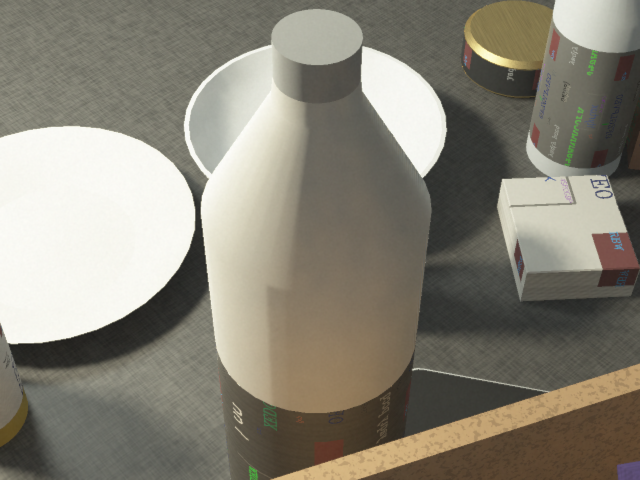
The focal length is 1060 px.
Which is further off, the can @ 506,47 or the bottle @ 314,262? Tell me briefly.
The can lies farther out.

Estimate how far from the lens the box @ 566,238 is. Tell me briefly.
67.0 cm or so.

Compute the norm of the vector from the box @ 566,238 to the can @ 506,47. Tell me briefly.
About 18.8 cm apart.

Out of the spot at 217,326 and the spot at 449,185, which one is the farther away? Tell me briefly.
The spot at 449,185 lies farther out.

